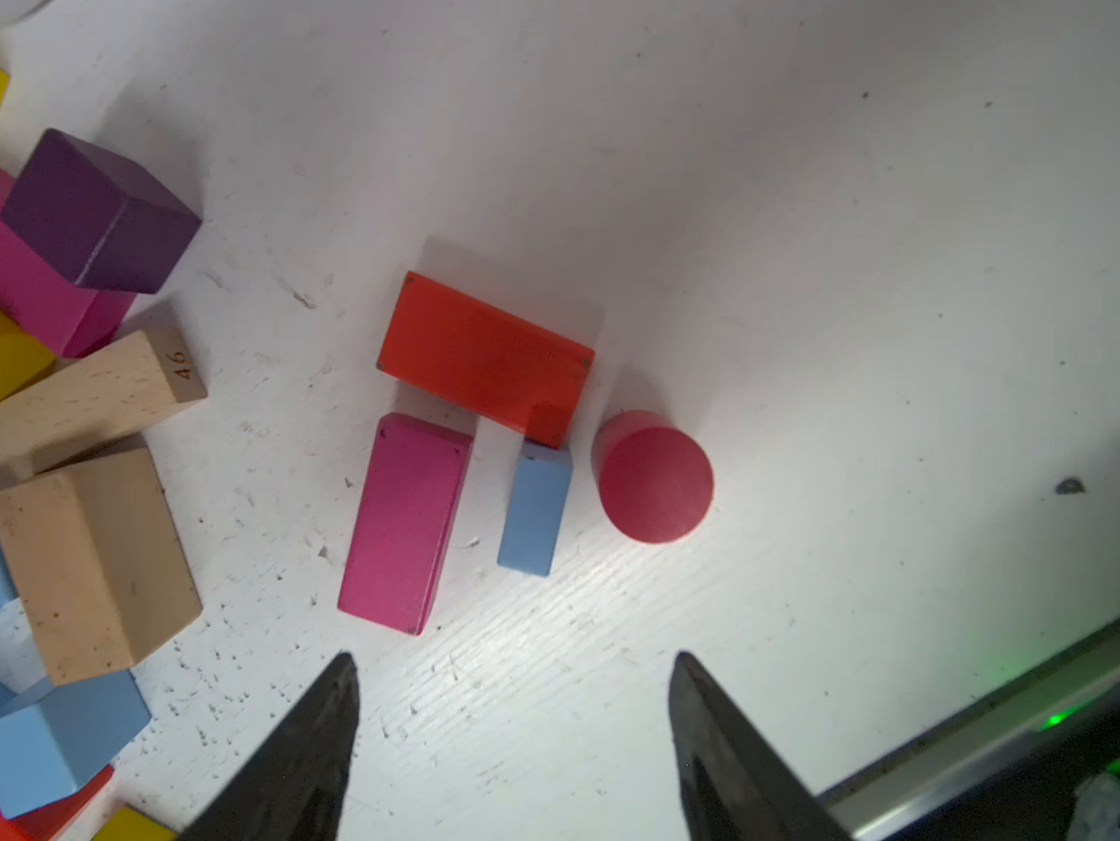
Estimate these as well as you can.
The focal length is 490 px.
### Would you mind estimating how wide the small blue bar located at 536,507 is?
1.4 centimeters

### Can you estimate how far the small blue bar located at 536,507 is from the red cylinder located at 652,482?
3.1 centimeters

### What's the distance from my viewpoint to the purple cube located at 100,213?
13.3 centimeters

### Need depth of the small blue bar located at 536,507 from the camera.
13.1 centimeters

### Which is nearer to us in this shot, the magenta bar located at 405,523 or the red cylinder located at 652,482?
The red cylinder

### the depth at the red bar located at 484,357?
14.3 centimeters

